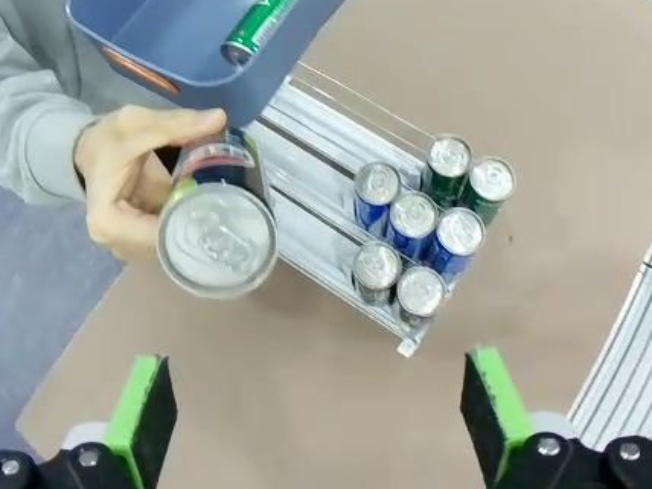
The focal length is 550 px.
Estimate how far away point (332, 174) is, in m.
0.747
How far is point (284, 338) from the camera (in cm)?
67.7
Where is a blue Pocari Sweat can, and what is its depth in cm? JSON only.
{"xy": [375, 183], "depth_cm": 59.4}
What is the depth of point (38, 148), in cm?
37.8
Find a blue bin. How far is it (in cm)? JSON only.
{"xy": [159, 3], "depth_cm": 54.5}
